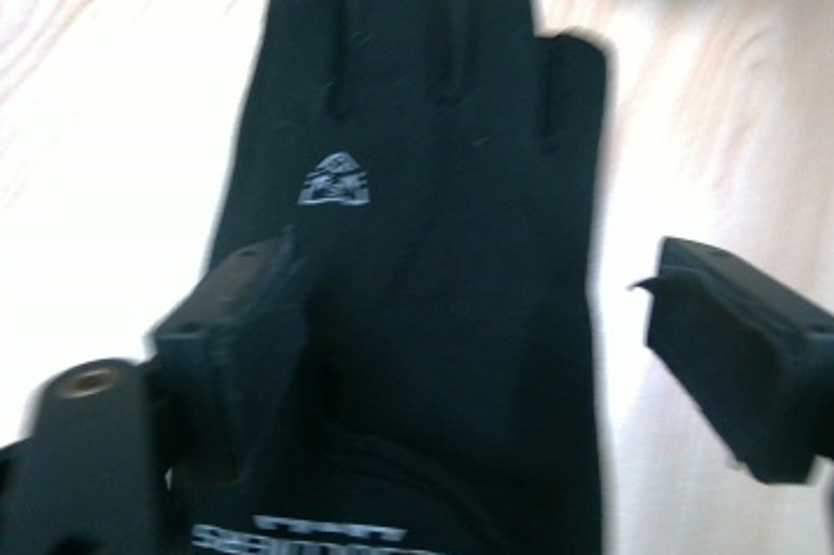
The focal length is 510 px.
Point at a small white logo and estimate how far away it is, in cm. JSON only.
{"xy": [334, 185], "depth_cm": 15.4}
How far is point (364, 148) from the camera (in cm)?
16.1
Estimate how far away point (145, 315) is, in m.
0.136
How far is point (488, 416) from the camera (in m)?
0.124
